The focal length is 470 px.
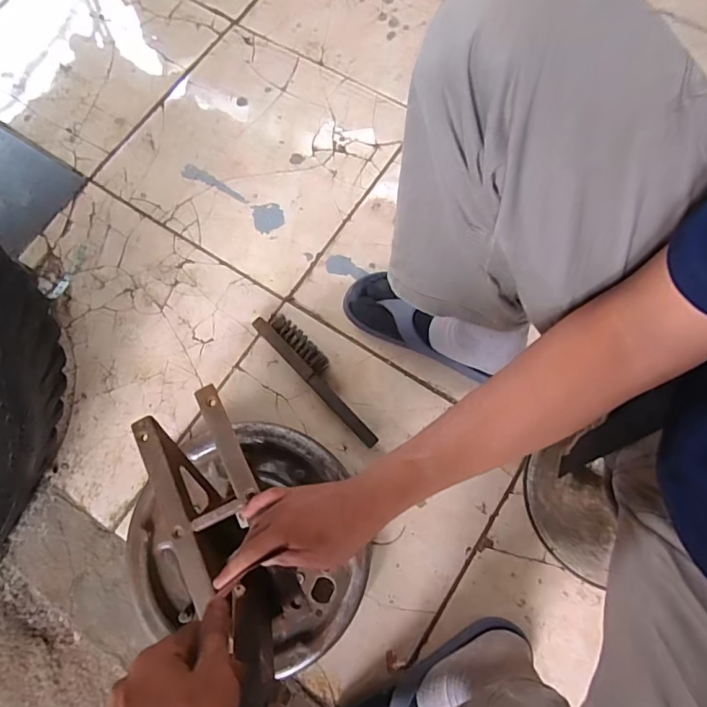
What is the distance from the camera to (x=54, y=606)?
0.58m

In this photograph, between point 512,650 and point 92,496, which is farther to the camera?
point 92,496

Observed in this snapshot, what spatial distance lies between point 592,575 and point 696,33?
0.90 meters

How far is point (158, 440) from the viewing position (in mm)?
479

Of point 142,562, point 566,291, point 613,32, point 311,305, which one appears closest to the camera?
point 613,32

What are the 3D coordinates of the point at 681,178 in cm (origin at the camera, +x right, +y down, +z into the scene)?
(19.9, -10.6, 31.5)

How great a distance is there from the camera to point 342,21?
0.90 meters

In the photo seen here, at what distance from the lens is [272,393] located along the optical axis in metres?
0.66

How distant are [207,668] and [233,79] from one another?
88.4 centimetres

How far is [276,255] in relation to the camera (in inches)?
29.09

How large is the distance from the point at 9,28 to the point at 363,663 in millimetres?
1205

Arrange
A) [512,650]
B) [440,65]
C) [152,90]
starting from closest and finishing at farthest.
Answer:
[440,65] → [512,650] → [152,90]

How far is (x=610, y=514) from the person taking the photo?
19.74 inches

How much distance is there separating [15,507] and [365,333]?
1.651 feet

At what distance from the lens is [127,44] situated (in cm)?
84.4

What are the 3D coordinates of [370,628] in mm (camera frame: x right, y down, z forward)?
(18, 342, 570)

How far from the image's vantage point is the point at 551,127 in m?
0.30

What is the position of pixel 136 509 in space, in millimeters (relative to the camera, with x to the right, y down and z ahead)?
(-289, 207, 592)

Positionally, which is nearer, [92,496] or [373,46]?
[92,496]

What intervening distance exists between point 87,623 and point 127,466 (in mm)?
201

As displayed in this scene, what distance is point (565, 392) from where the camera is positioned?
0.36m

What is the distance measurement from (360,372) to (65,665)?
539 millimetres

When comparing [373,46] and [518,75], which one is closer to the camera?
[518,75]
